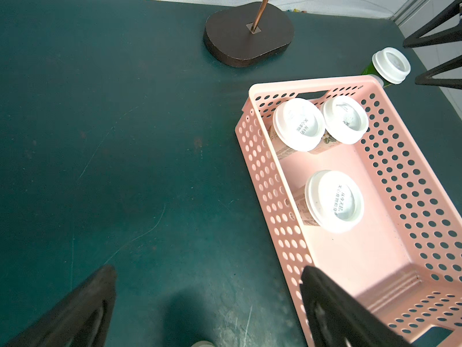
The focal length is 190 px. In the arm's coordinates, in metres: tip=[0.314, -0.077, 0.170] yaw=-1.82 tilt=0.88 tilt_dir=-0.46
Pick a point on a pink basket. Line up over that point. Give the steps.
Pink basket: pixel (409, 262)
Going straight down, the gripper lands at: (178, 262)
Error right in the image ~ 0.376 m
Error up in the image ~ -0.004 m
Image right, in the arm's axes = (cos(yaw), sin(yaw)) = (cos(-1.82), sin(-1.82)) = (-0.247, -0.969)
Image up, in the arm's axes = (-sin(yaw), cos(yaw)) = (0.969, -0.247)
Move = error right * image right + error up * image up = 0.376 * (-0.247, -0.969) + (-0.004) * (0.969, -0.247) = (-0.097, -0.363) m
Goal = tip + move = (0.314, -0.077) + (-0.097, -0.363) = (0.217, -0.440) m
Length of the move = sqrt((-0.097)**2 + (-0.363)**2) = 0.376 m
Lined up to begin with (within 0.02 m)? 0.376 >= 0.02, so no
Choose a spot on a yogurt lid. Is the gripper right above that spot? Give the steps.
Yogurt lid: pixel (346, 117)
Going straight down, the gripper lands at: (178, 262)
Error right in the image ~ 0.226 m
Error up in the image ~ 0.181 m
Image right, in the arm's axes = (cos(yaw), sin(yaw)) = (cos(-1.82), sin(-1.82)) = (-0.247, -0.969)
Image up, in the arm's axes = (-sin(yaw), cos(yaw)) = (0.969, -0.247)
Move = error right * image right + error up * image up = 0.226 * (-0.247, -0.969) + 0.181 * (0.969, -0.247) = (0.120, -0.264) m
Goal = tip + move = (0.314, -0.077) + (0.120, -0.264) = (0.434, -0.341) m
Length of the move = sqrt(0.120**2 + (-0.264)**2) = 0.290 m
Lined up (within 0.02 m)? 0.290 >= 0.02, so no
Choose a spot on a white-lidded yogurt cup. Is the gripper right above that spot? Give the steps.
White-lidded yogurt cup: pixel (328, 199)
Going straight down, the gripper lands at: (178, 262)
Error right in the image ~ 0.169 m
Error up in the image ~ 0.066 m
Image right, in the arm's axes = (cos(yaw), sin(yaw)) = (cos(-1.82), sin(-1.82)) = (-0.247, -0.969)
Image up, in the arm's axes = (-sin(yaw), cos(yaw)) = (0.969, -0.247)
Move = error right * image right + error up * image up = 0.169 * (-0.247, -0.969) + 0.066 * (0.969, -0.247) = (0.022, -0.180) m
Goal = tip + move = (0.314, -0.077) + (0.022, -0.180) = (0.336, -0.257) m
Length of the move = sqrt(0.022**2 + (-0.180)**2) = 0.181 m
Lined up (within 0.02 m)? 0.181 >= 0.02, so no
